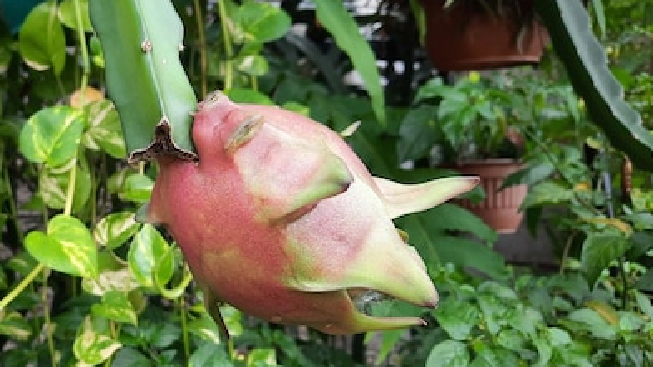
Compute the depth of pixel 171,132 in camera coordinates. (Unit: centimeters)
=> 56.6
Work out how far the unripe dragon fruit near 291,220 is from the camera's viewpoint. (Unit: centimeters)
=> 52.4
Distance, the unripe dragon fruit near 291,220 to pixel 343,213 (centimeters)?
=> 2.1
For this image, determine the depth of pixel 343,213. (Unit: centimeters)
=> 52.5
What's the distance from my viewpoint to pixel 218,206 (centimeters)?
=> 53.9
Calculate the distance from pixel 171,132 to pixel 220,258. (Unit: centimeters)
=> 6.3
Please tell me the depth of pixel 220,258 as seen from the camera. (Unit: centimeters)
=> 53.5
